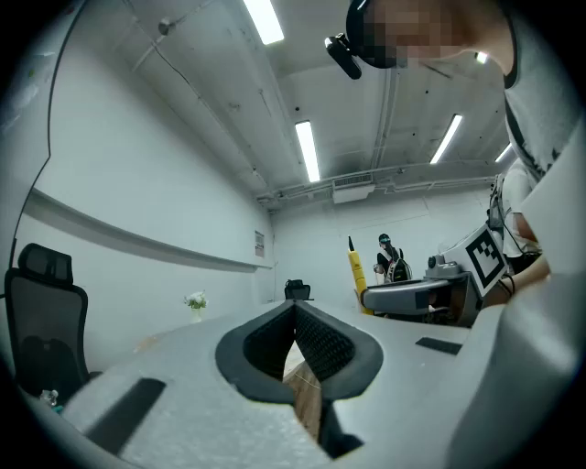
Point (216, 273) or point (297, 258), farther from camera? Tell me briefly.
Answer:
It's point (297, 258).
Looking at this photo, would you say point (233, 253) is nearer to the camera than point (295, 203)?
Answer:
yes
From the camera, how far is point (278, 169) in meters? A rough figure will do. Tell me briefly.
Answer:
Point (278, 169) sits about 2.7 m away.
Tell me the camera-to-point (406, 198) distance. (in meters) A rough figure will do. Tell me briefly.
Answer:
It's 3.0 m away.
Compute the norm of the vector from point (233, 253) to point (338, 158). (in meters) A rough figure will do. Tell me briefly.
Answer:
It's about 2.7 m.
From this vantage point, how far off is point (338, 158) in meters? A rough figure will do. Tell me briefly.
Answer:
About 2.6 m.
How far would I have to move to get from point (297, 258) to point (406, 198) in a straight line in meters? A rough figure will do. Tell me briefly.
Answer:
roughly 3.3 m
